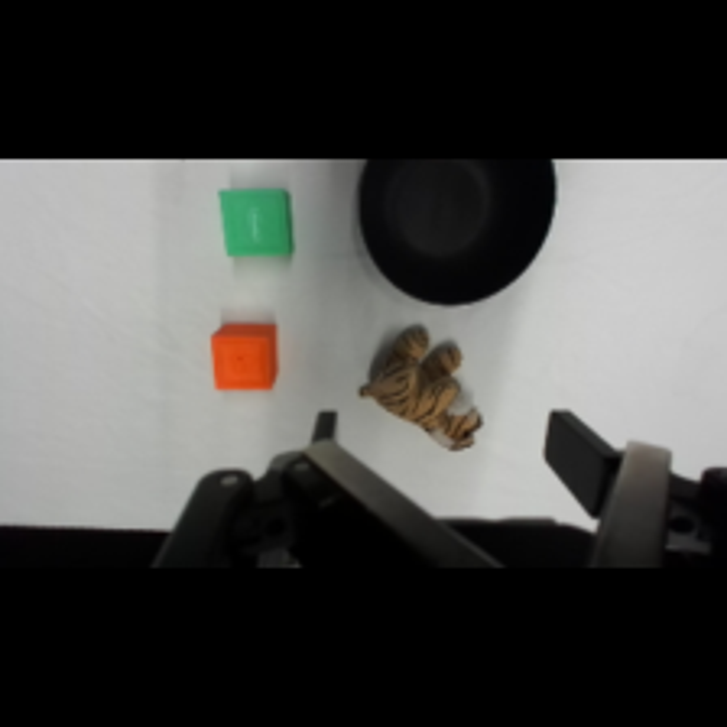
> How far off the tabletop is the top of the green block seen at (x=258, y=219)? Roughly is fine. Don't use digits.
Six centimetres
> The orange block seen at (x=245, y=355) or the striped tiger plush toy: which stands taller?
The striped tiger plush toy
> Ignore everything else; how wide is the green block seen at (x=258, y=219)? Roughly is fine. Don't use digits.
Five centimetres
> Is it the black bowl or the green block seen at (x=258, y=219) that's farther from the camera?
The black bowl
